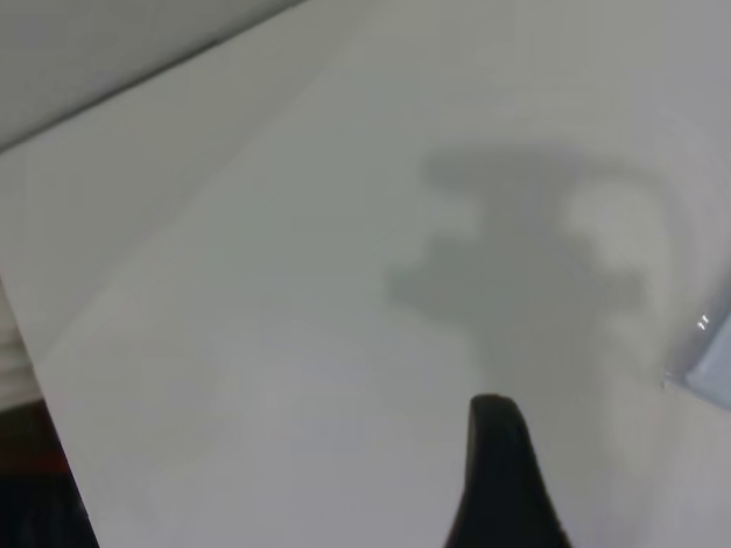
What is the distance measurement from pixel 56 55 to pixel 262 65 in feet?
0.452

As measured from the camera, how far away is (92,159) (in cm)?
55.8

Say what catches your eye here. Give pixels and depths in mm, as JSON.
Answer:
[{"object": "bag", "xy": [715, 362], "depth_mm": 456}]

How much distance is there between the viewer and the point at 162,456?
0.555 metres

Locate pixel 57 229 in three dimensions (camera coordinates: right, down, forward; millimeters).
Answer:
(-241, -35, 569)

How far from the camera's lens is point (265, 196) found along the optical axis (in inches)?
20.71

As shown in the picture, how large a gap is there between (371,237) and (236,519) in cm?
23.7

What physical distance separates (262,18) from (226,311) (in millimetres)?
217

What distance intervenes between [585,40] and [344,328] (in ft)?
0.830

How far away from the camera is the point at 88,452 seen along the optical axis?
571mm

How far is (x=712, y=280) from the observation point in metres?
0.454

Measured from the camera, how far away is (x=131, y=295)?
55.7cm

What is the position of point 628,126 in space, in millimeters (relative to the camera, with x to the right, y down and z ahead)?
(170, -95, 463)

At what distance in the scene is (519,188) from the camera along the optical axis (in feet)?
1.581

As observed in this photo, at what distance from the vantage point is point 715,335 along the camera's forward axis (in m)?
0.455
